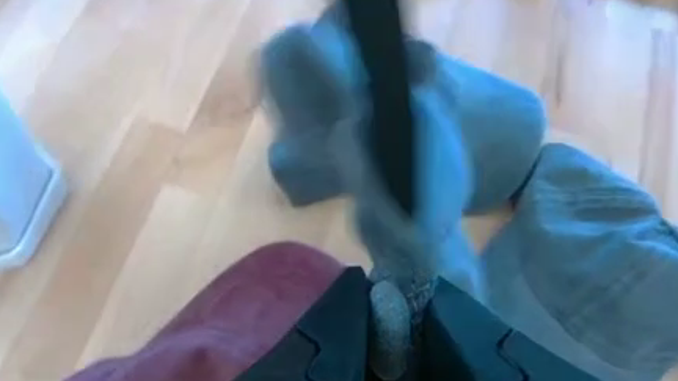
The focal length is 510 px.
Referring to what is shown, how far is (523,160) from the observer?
37.0cm

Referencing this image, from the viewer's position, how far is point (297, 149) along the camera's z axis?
0.368 meters

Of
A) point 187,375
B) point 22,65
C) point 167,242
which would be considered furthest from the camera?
point 22,65

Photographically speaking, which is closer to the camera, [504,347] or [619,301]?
[504,347]

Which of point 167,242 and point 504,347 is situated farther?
point 167,242

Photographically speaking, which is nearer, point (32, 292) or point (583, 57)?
point (32, 292)

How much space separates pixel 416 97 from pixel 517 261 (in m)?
0.304

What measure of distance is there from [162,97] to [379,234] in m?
0.391

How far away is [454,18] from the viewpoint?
1.584 feet

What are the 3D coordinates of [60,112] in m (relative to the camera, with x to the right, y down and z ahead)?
(-0.236, -0.066, 0.429)

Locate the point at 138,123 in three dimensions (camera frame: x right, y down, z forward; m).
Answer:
(-0.168, -0.057, 0.428)

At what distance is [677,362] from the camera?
327 millimetres

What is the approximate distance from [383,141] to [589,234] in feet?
0.979

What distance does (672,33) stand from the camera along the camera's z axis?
48.4 centimetres

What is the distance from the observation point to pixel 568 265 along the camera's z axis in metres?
0.332

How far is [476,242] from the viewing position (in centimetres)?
39.7

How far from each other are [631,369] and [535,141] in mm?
166

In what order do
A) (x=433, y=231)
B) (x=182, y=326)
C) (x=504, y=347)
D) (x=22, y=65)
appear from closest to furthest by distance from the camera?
(x=504, y=347)
(x=433, y=231)
(x=182, y=326)
(x=22, y=65)

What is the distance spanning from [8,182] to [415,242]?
1.080 ft

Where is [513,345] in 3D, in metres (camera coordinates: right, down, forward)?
(0.024, 0.021, 0.068)

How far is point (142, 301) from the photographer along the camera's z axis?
1.215 ft

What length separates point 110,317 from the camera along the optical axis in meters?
0.366

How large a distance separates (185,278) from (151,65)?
198 millimetres
